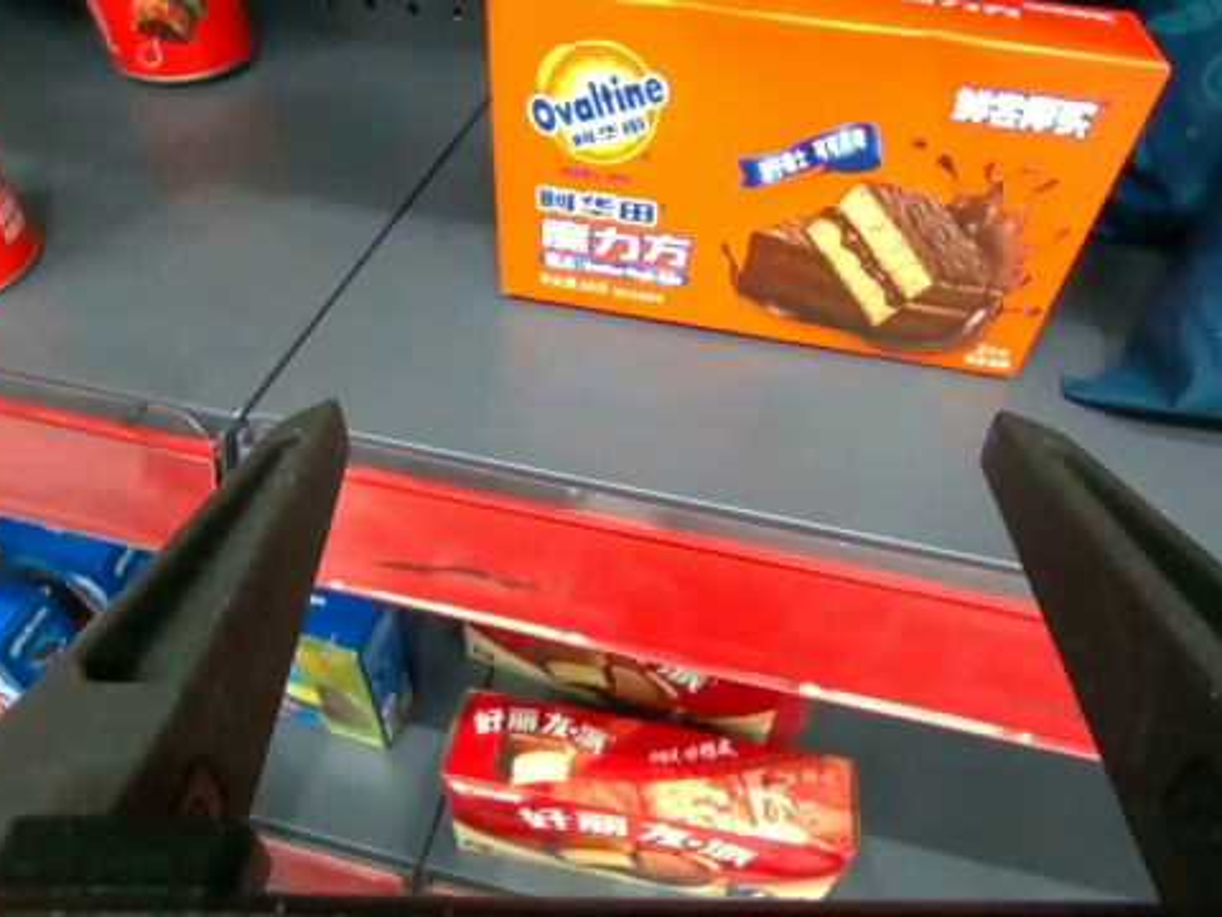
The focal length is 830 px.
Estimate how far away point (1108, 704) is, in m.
0.093
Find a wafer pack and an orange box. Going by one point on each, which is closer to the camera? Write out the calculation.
Wafer pack: pixel (642, 790), depth ≈ 47.8 cm
Orange box: pixel (823, 177), depth ≈ 24.3 cm
Compare the depths: 24.3 < 47.8
Answer: orange box
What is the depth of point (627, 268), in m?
0.277
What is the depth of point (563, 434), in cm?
25.2
